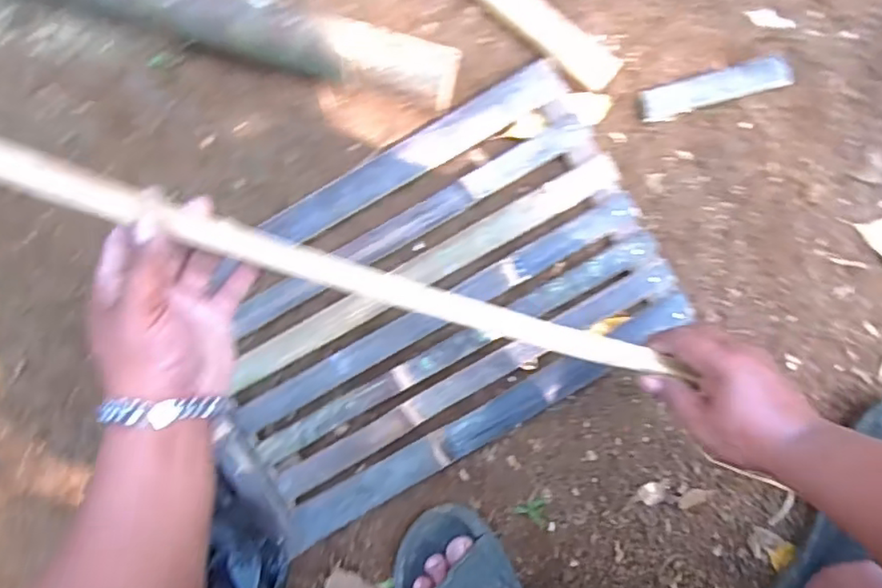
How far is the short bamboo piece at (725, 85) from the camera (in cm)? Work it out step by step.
Opposite edges: (640, 110), (790, 67)
Physical span ≈ 15.3 cm
Span in the image = √((790 - 640)² + (110 - 67)²) = 156 px
Focal length ≈ 620 px
Depth = focal length × physical span / span in the image = 620 × 15.3 / 156 = 60.8 cm
